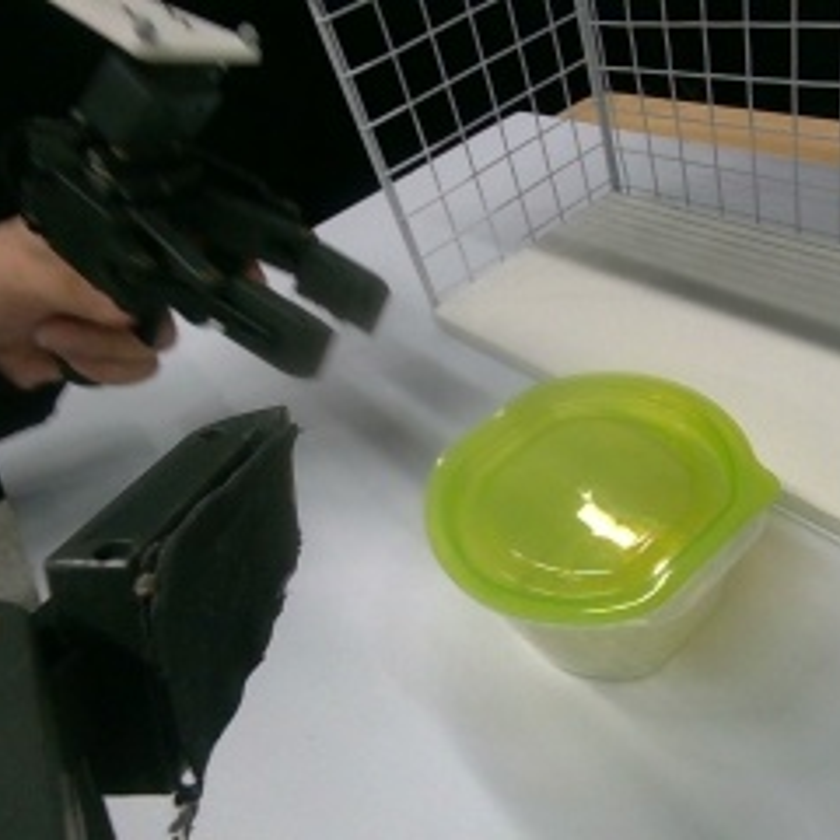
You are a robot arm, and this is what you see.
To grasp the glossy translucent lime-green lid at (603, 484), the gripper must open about 0.099 m.
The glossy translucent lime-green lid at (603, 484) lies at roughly 0.247 m from the camera.
